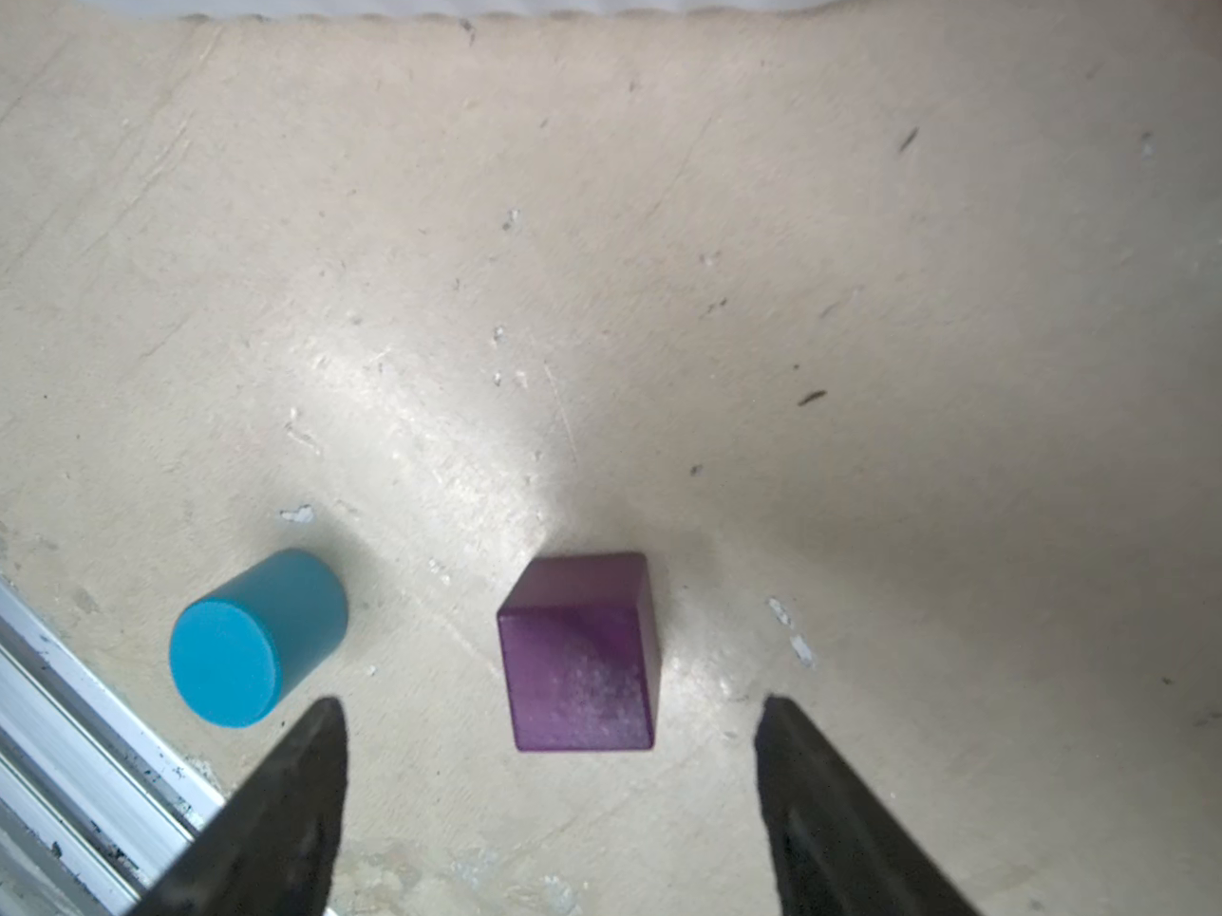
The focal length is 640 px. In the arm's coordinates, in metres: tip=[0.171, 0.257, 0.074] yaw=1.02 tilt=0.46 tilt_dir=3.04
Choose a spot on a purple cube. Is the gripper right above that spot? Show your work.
Purple cube: pixel (579, 635)
Going straight down, the gripper lands at: (594, 642)
Gap right in the picture ≈ -0.003 m
Gap up in the picture ≈ 0.002 m
Picture right, in the arm's axes = (cos(yaw), sin(yaw)) = (cos(1.02), sin(1.02)) = (0.523, 0.852)
Picture up, in the arm's axes = (-sin(yaw), cos(yaw)) = (-0.852, 0.523)
Move = gap right × picture right + gap up × picture up = -0.003 × (0.523, 0.852) + 0.002 × (-0.852, 0.523) = (-0.003, -0.002) m
New position = tip + move = (0.171, 0.257) + (-0.003, -0.002) = (0.168, 0.255) m
Length of the move = √((-0.003)² + (-0.002)²) = 0.004 m
Lined up (within 0.02 m)? 0.004 < 0.02, so yes
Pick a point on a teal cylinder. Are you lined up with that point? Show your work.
Teal cylinder: pixel (251, 635)
Going straight down, the gripper lands at: (594, 642)
Gap right in the picture ≈ -0.079 m
Gap up in the picture ≈ -0.006 m
Picture right, in the arm's axes = (cos(yaw), sin(yaw)) = (cos(1.02), sin(1.02)) = (0.523, 0.852)
Picture up, in the arm's axes = (-sin(yaw), cos(yaw)) = (-0.852, 0.523)
Move = gap right × picture right + gap up × picture up = -0.079 × (0.523, 0.852) + (-0.006) × (-0.852, 0.523) = (-0.036, -0.070) m
New position = tip + move = (0.171, 0.257) + (-0.036, -0.070) = (0.135, 0.187) m
Length of the move = √((-0.036)² + (-0.070)²) = 0.079 m
Lined up (within 0.02 m)? 0.079 ≥ 0.02, so no
